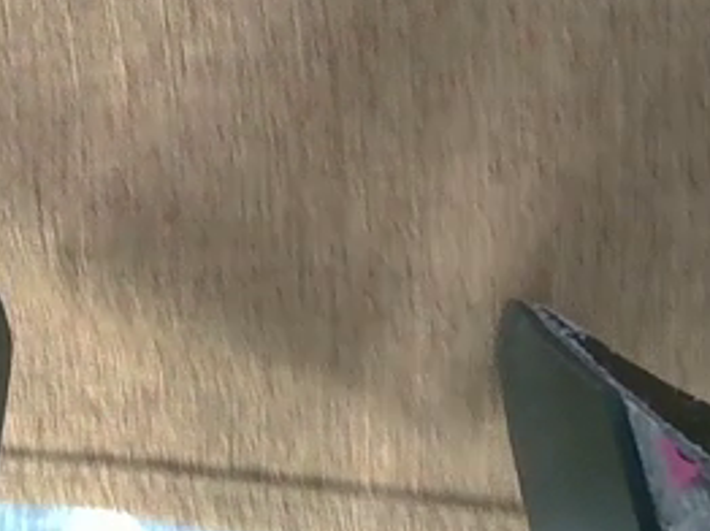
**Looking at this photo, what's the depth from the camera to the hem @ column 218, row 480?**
17.9 centimetres

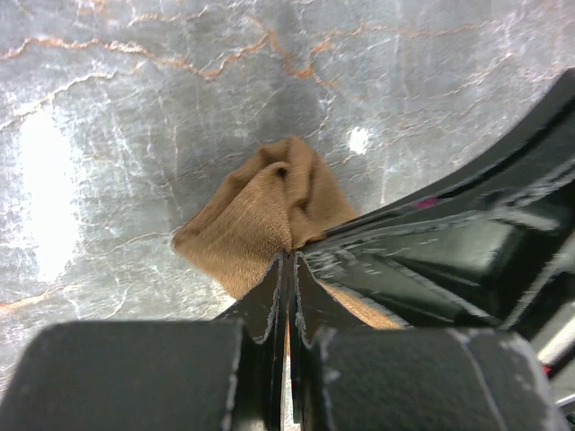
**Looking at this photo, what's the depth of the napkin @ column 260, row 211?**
13.9 centimetres

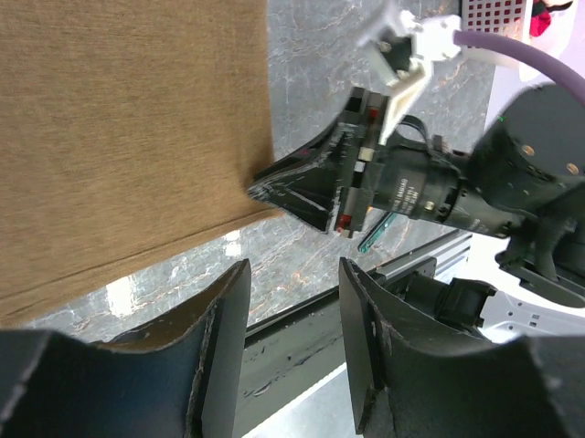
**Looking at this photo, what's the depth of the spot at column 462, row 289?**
53.4 centimetres

